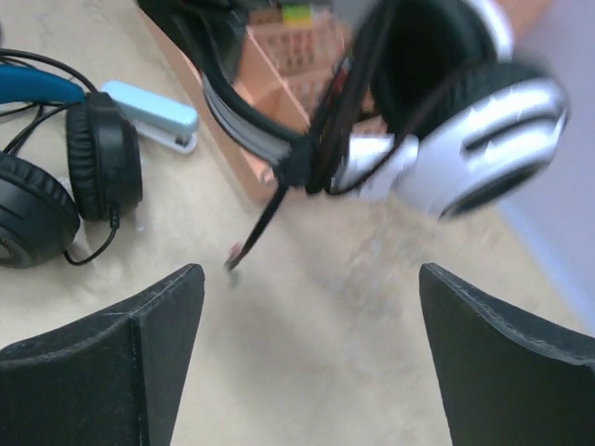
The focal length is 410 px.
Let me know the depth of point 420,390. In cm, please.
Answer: 42.3 centimetres.
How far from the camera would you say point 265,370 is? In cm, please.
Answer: 38.2 centimetres.
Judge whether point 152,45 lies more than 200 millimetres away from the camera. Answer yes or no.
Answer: Yes.
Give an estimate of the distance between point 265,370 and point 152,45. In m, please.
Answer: 0.422 metres.
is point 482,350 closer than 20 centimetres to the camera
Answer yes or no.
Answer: Yes.
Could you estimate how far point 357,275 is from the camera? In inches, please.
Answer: 18.3 inches.
